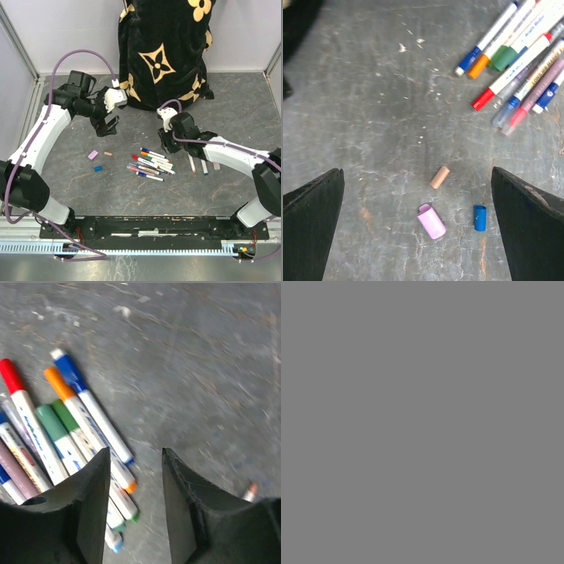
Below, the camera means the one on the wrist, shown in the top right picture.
* **end effector lateral offset to the tan cap at pixel (440, 177):** Right by 2.9 cm.
* **end effector lateral offset to the blue cap at pixel (480, 217):** Right by 8.1 cm.
* **end effector lateral offset to the pink cap at pixel (431, 221):** Right by 1.7 cm.
